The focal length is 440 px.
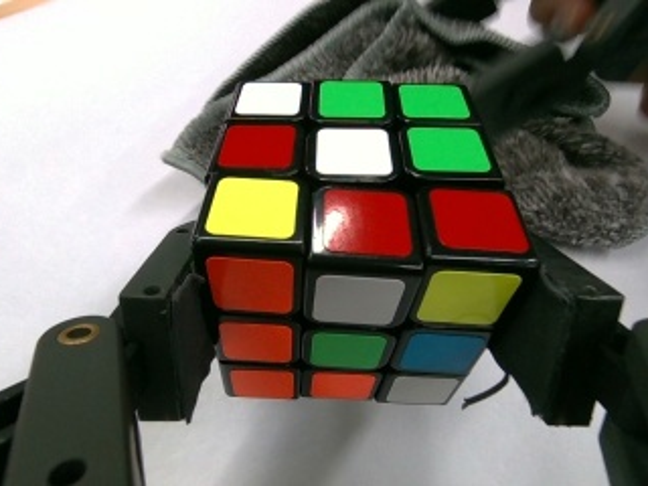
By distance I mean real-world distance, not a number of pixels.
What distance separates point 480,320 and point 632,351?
0.077 feet

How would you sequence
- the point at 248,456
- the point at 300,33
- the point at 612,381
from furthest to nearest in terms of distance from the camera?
the point at 300,33 → the point at 248,456 → the point at 612,381

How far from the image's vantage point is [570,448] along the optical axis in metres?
0.131

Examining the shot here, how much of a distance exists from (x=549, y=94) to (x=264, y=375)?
0.124m

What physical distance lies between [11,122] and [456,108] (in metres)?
0.242

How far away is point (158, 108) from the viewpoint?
0.793ft

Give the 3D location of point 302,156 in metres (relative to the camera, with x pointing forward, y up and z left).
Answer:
(0.087, 0.017, 0.004)

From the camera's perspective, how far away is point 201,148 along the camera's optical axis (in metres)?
0.175

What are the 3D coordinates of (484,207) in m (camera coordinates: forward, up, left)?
(0.079, 0.006, -0.028)

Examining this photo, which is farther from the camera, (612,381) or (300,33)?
(300,33)

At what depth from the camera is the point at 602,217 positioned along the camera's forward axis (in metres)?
0.171

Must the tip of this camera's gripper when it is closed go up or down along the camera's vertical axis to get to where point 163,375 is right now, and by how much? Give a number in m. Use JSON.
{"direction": "down", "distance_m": 0.019}

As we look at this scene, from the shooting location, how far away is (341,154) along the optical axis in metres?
0.087

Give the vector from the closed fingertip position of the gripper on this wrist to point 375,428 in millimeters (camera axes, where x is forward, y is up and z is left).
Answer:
(20, -53, -11)

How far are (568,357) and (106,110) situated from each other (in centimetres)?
25.1

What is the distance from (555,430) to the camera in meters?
0.134

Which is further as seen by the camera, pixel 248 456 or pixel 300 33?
pixel 300 33

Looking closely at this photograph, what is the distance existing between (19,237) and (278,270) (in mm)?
155

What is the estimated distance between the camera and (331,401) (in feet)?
0.448

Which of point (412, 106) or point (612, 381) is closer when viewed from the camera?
point (612, 381)

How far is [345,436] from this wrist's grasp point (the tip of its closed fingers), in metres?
0.058

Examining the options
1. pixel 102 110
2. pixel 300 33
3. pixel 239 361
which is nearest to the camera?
pixel 239 361

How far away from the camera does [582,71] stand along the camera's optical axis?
0.465ft

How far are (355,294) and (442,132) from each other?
0.129 feet

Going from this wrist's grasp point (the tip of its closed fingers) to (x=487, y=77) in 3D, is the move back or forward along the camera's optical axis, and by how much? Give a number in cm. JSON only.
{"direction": "forward", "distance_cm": 2.5}

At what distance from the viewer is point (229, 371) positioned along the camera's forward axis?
92 mm

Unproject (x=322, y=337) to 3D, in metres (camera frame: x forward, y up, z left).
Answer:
(0.084, -0.018, 0.000)
